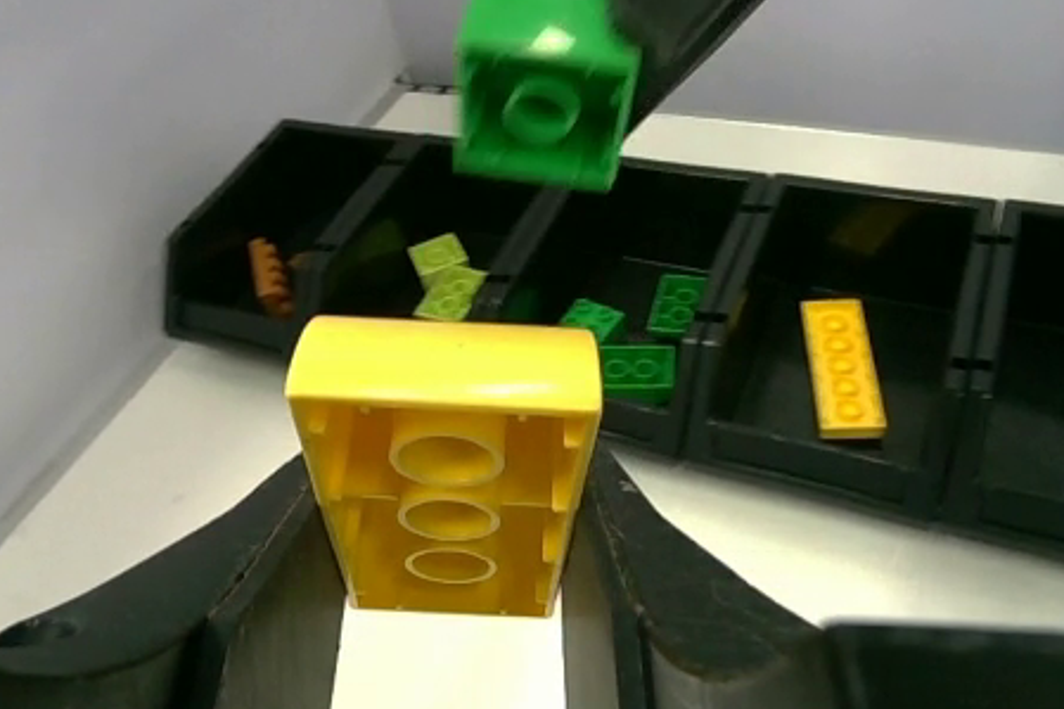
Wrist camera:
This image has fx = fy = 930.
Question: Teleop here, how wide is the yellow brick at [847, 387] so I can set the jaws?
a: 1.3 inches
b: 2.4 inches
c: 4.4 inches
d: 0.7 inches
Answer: a

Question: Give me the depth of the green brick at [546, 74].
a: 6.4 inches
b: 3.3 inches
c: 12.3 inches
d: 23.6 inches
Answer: a

